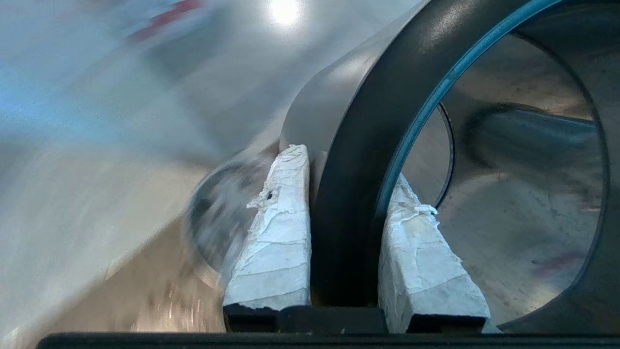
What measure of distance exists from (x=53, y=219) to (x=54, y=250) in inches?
3.00

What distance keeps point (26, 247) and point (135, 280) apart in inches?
11.18

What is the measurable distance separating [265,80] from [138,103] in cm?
32.8

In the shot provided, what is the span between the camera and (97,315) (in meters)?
0.751

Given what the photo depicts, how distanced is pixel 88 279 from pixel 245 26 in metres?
0.754

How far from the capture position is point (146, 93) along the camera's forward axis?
0.805 meters

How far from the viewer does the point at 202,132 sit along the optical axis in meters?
0.803

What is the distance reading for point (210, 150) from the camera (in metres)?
0.798

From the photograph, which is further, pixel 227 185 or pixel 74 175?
pixel 74 175

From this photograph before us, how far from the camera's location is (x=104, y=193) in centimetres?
78.0

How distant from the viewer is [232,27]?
84.0 centimetres

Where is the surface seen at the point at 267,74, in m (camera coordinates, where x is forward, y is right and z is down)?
(0.822, -0.111, -0.271)

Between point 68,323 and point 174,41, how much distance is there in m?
0.749

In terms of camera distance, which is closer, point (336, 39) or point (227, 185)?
point (227, 185)

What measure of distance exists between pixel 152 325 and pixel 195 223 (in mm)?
430

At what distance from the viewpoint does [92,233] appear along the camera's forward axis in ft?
2.527

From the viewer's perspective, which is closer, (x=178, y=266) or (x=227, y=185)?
(x=227, y=185)

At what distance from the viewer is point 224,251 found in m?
0.452

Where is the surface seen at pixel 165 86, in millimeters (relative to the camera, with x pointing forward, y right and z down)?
(813, -377, -239)

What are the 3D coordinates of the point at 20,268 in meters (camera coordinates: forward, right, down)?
(0.762, -0.706, 0.221)

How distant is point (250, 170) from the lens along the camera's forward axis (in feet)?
1.596
